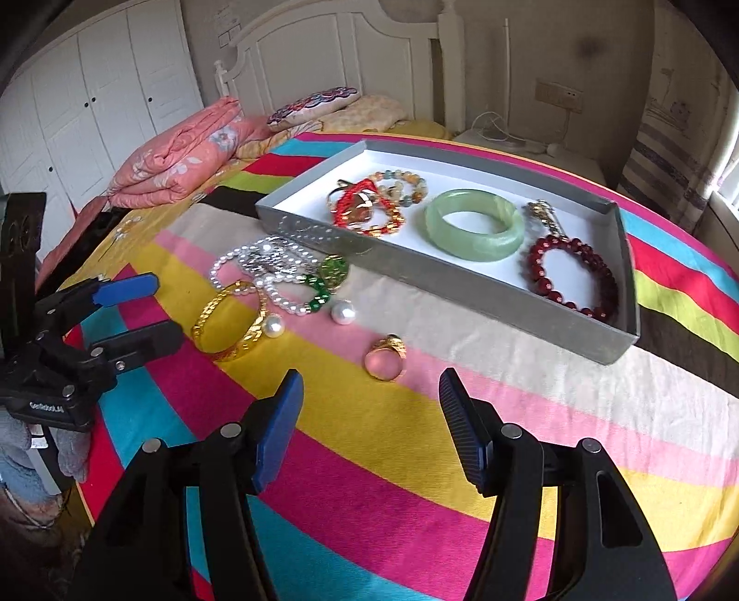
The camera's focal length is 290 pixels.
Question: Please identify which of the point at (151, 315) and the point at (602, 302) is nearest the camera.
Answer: the point at (602, 302)

